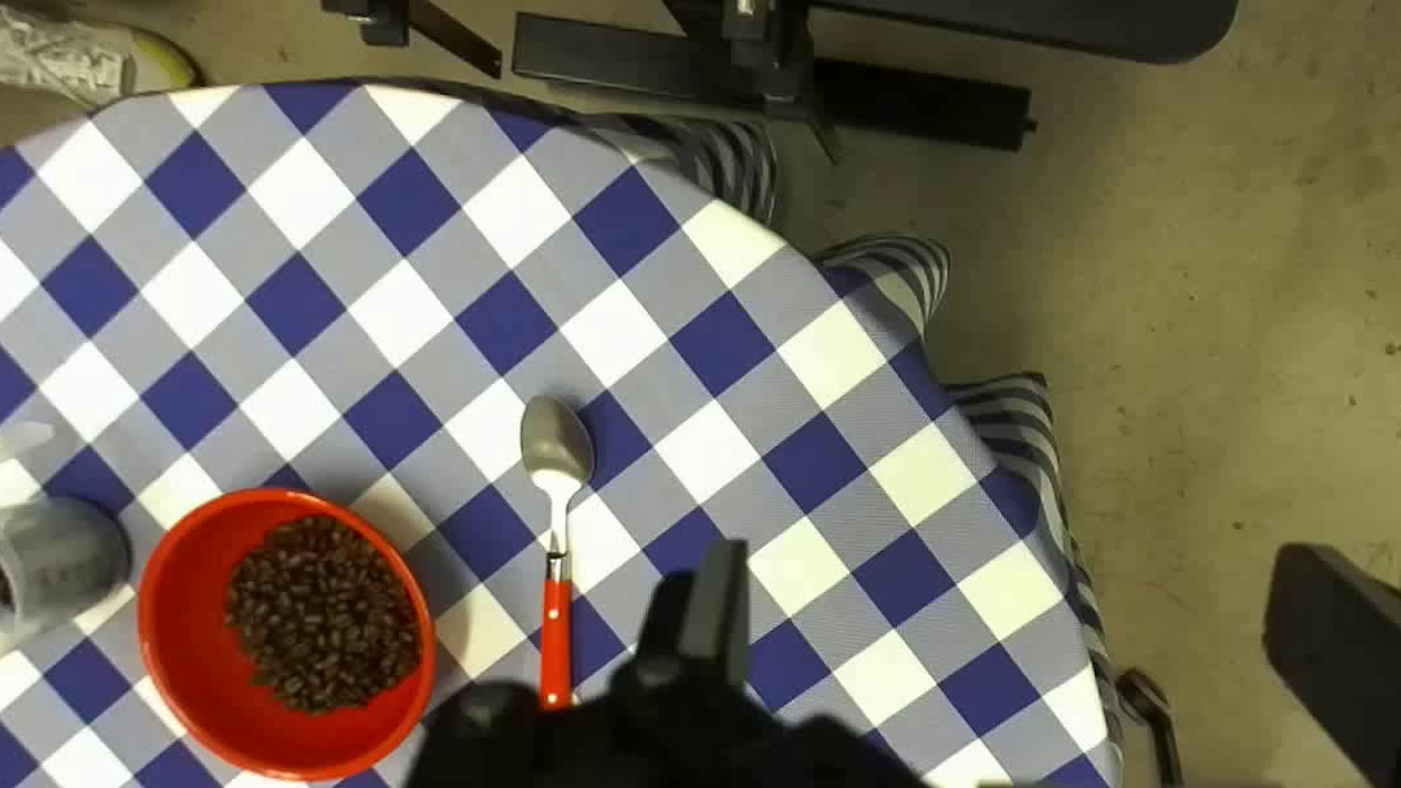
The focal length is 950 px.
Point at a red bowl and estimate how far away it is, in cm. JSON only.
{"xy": [201, 649], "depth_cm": 53.4}
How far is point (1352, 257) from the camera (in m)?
1.153
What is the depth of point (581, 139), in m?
0.491
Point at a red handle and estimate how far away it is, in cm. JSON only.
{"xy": [557, 631], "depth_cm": 53.1}
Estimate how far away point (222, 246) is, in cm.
51.6
